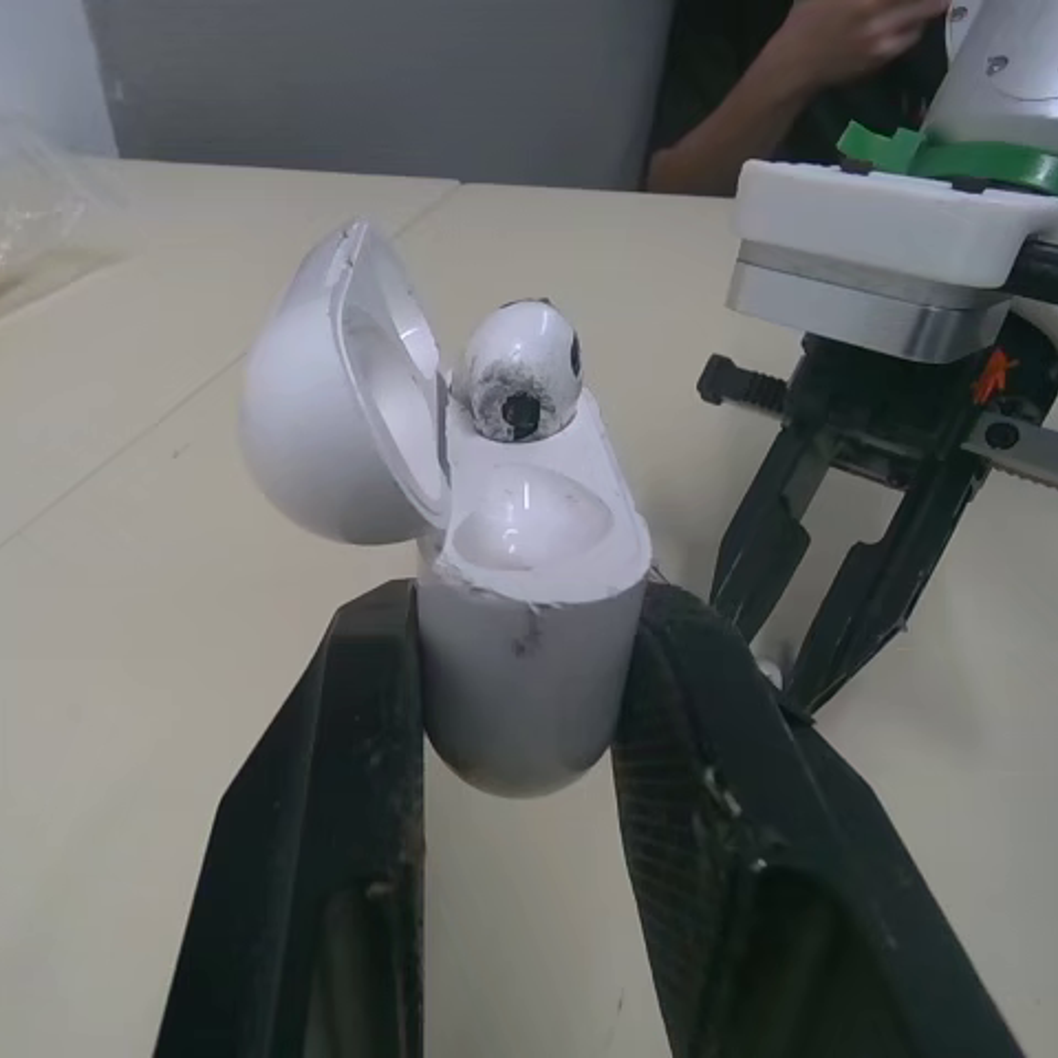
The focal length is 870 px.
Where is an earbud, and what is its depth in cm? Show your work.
Position in the image: (521, 380)
Endpoints: (521, 300), (521, 441)
Size in the image = 441 - 300 = 141 px
Real size ≈ 1.4 cm
Depth = focal length * real size / size in the image = 870 * 1.4 / 141 = 8.6 cm
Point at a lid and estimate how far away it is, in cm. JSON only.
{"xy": [344, 386], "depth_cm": 6.8}
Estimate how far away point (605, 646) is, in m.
0.074
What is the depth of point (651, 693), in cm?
7.3
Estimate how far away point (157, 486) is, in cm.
31.8
